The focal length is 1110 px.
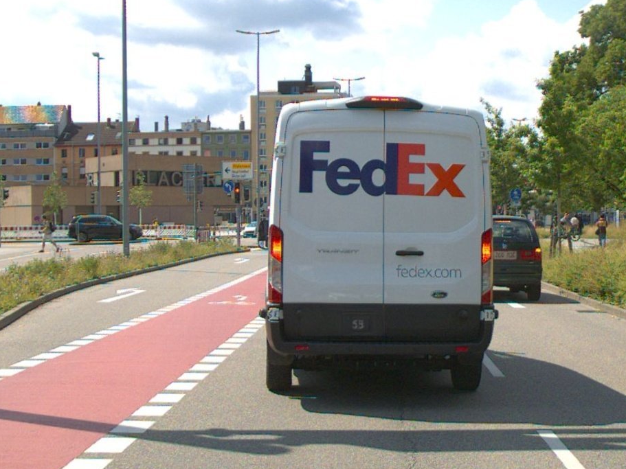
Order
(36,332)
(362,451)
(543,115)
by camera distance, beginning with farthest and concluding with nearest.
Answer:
1. (543,115)
2. (36,332)
3. (362,451)

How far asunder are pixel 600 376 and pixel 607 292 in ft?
35.8

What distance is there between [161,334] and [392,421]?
7205 mm

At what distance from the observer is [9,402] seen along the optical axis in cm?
963

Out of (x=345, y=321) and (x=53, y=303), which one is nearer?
(x=345, y=321)

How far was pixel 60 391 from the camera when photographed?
33.6ft

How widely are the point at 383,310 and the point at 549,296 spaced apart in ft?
51.7

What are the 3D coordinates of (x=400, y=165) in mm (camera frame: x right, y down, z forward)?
(735, -550, 9216)

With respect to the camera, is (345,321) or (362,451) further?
(345,321)

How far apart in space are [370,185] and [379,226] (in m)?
0.34

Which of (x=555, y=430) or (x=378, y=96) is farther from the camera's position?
(x=378, y=96)

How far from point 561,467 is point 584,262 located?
1745 cm

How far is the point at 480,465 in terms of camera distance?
7.03m

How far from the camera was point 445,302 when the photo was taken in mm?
9146

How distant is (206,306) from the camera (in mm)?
20810

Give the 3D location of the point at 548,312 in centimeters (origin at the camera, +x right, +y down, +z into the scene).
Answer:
(417, 133, 1947)

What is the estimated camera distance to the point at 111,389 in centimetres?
1040

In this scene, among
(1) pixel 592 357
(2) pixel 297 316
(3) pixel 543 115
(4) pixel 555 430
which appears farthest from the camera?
(3) pixel 543 115

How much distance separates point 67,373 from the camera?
1141 centimetres

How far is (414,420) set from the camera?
874 cm

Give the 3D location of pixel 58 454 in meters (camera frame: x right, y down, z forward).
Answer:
(-1.66, 1.38, 7.49)

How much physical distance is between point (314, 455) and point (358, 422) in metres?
1.20

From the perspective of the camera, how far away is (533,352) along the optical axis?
13.5 m
